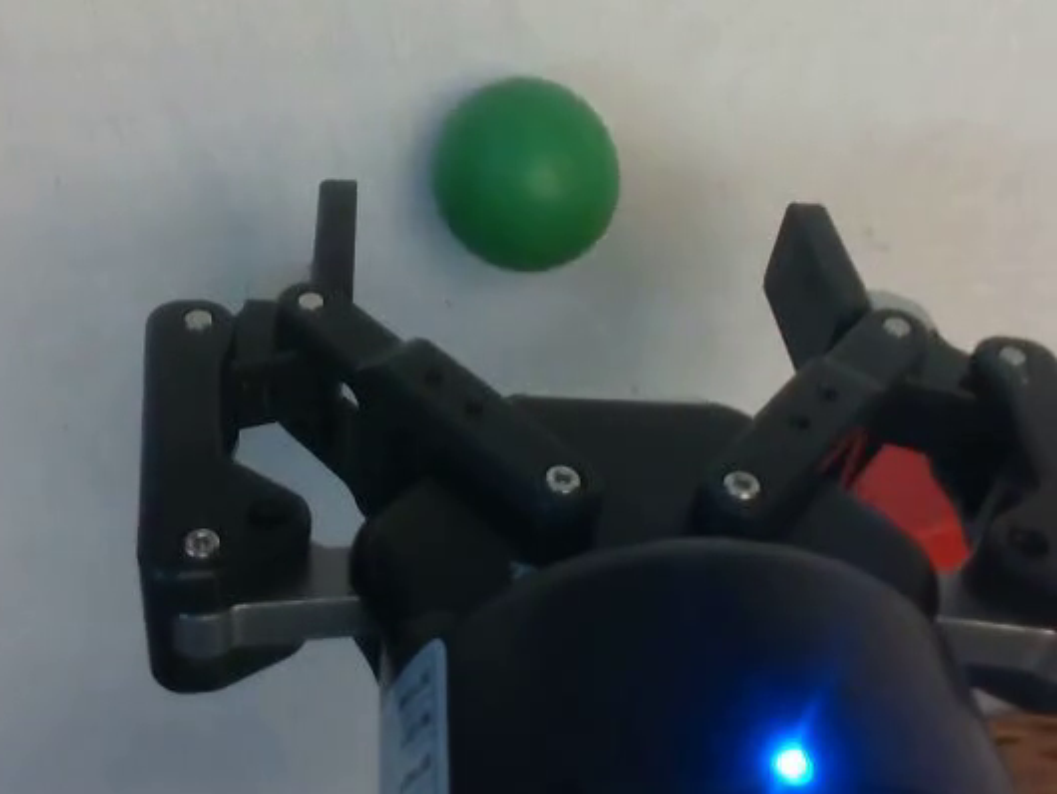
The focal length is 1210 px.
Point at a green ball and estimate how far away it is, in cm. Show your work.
Pixel: (529, 170)
Edges: (481, 86), (568, 261)
Apparent size = √((568 - 481)² + (261 - 86)²) = 195 px
Physical size ≈ 4.4 cm
Distance from the camera = focal length × physical size / apparent size = 1210 × 4.4 / 195 = 27.3 cm
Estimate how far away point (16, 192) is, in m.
0.304
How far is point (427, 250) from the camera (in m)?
0.311
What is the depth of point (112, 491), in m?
0.349
